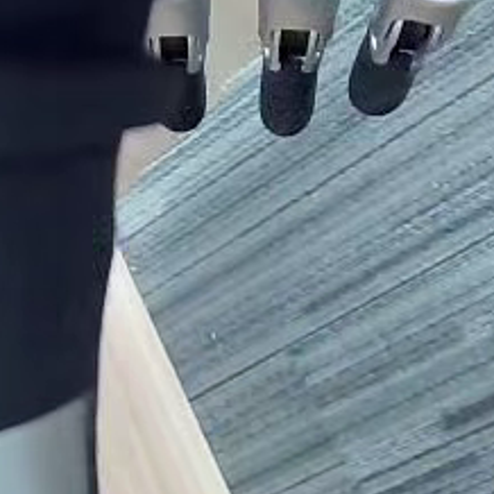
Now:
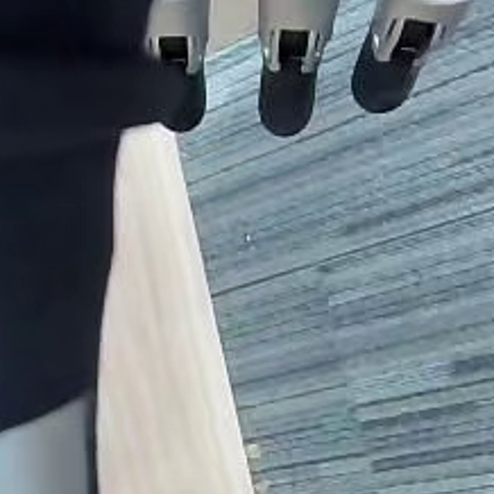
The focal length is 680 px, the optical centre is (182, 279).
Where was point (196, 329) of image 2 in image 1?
[182, 438]
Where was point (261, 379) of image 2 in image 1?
[257, 475]
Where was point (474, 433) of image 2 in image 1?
[480, 486]
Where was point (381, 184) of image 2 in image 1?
[331, 258]
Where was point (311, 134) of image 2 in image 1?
[253, 223]
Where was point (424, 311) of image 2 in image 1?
[402, 373]
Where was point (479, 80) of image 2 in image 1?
[398, 145]
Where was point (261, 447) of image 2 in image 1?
out of view
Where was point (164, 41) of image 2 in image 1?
on the gripper
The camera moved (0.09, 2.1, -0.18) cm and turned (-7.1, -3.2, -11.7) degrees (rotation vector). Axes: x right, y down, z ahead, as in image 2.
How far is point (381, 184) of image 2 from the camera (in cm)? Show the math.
In image 1: (331, 258)
Lens distortion: small
Corrected for the turn = (331, 258) rotated by (7.1, 3.2, 11.7) degrees = (383, 208)
Shift in y = 208 - 184 = 24 px
Pixels from centre = 208 - 279 = -71 px
Depth = (focal length * move down - pixels from centre * move ahead) / shift = (680 * 2.1 - (-71) * (-0.18)) / 24 = (1428 - 12.78) / 24 = 1415.22 / 24 = 59.0 cm
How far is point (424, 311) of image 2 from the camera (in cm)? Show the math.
In image 1: (402, 373)
Lens distortion: small
Corrected for the turn = (402, 373) rotated by (7.1, 3.2, 11.7) degrees = (426, 336)
Shift in y = 336 - 311 = 25 px
Pixels from centre = 336 - 279 = 57 px
Depth = (focal length * move down - pixels from centre * move ahead) / shift = (680 * 2.1 - 57 * (-0.18)) / 25 = (1428 - (-10.26)) / 25 = 1438.26 / 25 = 57.5 cm
